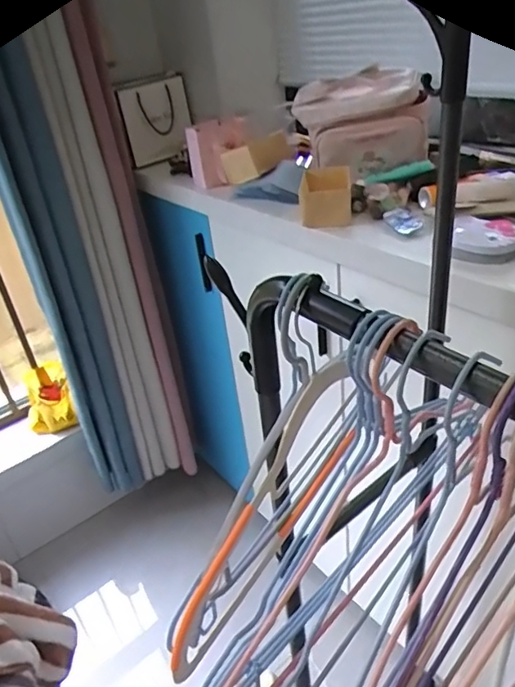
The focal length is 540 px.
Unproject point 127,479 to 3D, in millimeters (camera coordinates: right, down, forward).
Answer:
(-448, 471, 1862)

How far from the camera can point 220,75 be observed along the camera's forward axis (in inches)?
49.72

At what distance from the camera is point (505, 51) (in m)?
0.860

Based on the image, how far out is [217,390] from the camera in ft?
6.186

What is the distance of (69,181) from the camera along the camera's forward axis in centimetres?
123.0

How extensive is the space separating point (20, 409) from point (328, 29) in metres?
1.480

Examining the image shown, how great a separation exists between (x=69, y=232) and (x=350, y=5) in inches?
32.10

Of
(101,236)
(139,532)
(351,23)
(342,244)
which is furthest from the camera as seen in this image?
(139,532)

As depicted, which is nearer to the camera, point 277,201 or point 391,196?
point 391,196

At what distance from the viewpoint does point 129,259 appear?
144.4 cm

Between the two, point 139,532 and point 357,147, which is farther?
point 139,532

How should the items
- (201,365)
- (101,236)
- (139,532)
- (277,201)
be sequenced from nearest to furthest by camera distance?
(277,201) < (101,236) < (201,365) < (139,532)

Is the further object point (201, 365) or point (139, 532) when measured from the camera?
point (139, 532)

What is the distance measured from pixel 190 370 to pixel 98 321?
1.326 ft

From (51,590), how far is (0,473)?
1.929 ft

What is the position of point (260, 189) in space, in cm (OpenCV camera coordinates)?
(0.6, -29.7, 103.9)

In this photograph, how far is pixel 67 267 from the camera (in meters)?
1.334

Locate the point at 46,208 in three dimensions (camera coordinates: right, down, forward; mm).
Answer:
(-485, -309, 1235)

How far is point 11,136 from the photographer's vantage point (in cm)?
109.0

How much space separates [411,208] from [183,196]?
574 millimetres

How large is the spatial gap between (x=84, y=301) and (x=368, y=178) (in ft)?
2.637

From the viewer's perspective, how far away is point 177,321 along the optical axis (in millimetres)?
1639

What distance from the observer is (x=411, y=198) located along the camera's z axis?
946 millimetres
